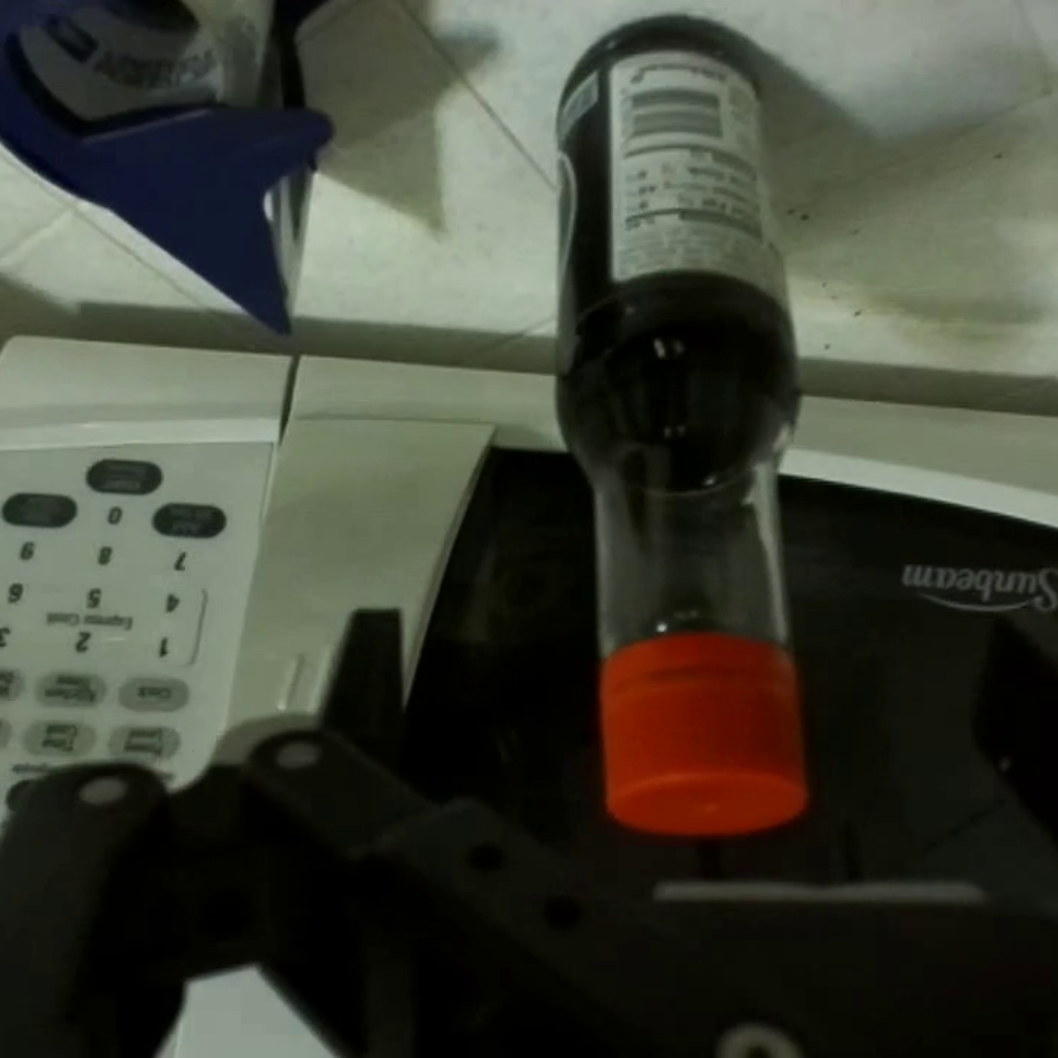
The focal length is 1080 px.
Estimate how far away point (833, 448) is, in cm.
30.9
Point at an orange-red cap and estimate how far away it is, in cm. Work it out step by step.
Location: (701, 703)
Endpoints: (602, 741), (800, 728)
Apparent size = √((800 − 602)² + (741 − 728)²) = 198 px
Physical size ≈ 3.1 cm
Distance from the camera = focal length × physical size / apparent size = 1080 × 3.1 / 198 = 16.9 cm
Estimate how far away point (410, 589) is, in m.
0.259
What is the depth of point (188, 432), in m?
0.294
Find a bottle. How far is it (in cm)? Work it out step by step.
Location: (675, 391)
Endpoints: (566, 441), (795, 415)
Apparent size = √((795 − 566)² + (441 − 415)²) = 230 px
Physical size ≈ 4.3 cm
Distance from the camera = focal length × physical size / apparent size = 1080 × 4.3 / 230 = 20.2 cm
